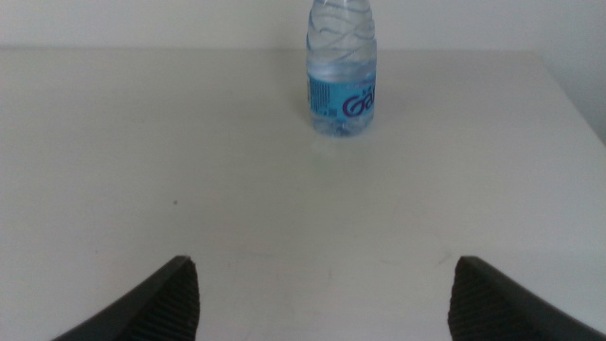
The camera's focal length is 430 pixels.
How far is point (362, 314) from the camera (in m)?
0.266
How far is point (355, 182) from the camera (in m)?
0.370
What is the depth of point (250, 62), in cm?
58.6
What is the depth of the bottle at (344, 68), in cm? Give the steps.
Real span ≈ 6.7 cm
Endpoints: (306, 68), (376, 68)
Span in pixels = 376 − 306 = 70 px
Depth = focal length × real span / span in pixels = 430 × 6.7 / 70 = 41.2 cm
